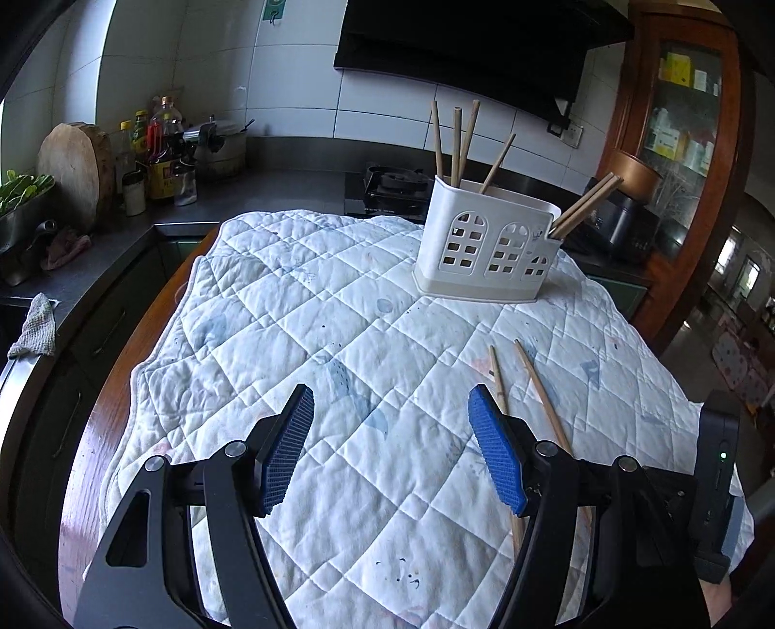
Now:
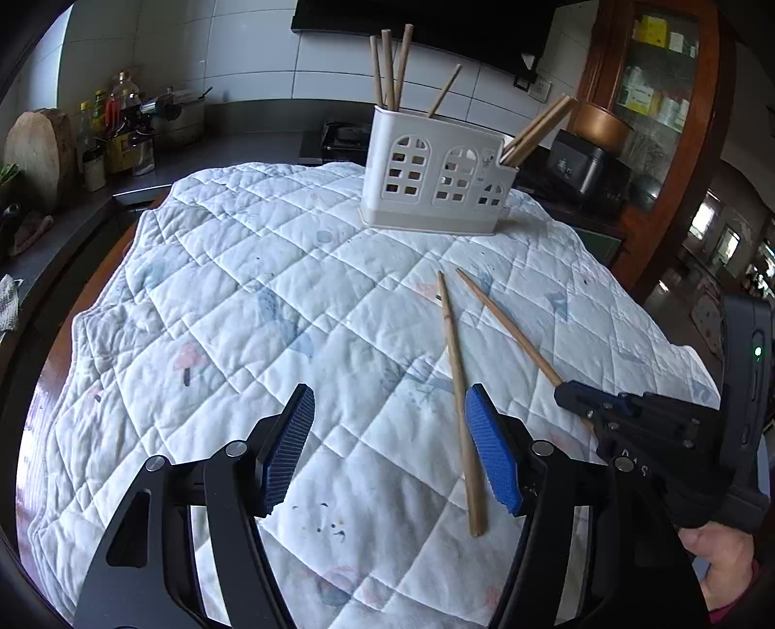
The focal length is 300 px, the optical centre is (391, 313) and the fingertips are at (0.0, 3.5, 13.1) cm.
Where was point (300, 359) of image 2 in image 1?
[376, 435]
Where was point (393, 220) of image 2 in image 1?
[447, 290]
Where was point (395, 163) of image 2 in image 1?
[454, 237]
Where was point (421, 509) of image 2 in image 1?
[478, 559]
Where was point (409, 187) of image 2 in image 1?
[464, 260]
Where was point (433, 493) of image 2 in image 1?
[487, 547]
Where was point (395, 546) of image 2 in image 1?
[457, 588]
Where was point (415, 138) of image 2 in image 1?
[475, 214]
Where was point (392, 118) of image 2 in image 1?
[454, 195]
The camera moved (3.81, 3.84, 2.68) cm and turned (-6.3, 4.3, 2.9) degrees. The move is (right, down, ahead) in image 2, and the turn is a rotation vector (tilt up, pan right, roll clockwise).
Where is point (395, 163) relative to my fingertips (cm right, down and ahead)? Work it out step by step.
Same point in image 1: (454, 237)
Lens distortion: too large to triangulate
Estimated depth: about 29.9 cm
Right of the camera: about 0.5 cm
Down from the camera: about -16.4 cm
From the fingertips = (right, down, depth) - fingertips = (0.5, -16.4, 29.9) - (0.0, 3.5, 13.1) = (0.5, -19.9, 16.8) cm
Between the fingers? no
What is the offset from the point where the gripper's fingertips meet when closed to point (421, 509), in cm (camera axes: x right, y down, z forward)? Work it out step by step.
Same point in image 1: (478, 559)
Lens distortion: too large to triangulate
Estimated depth: about 13.7 cm
Right of the camera: about 1.7 cm
Down from the camera: about 10.7 cm
From the fingertips = (right, down, depth) - fingertips = (1.7, 10.7, 13.7) - (0.0, 3.5, 13.1) = (1.7, 7.2, 0.6) cm
Between the fingers? no
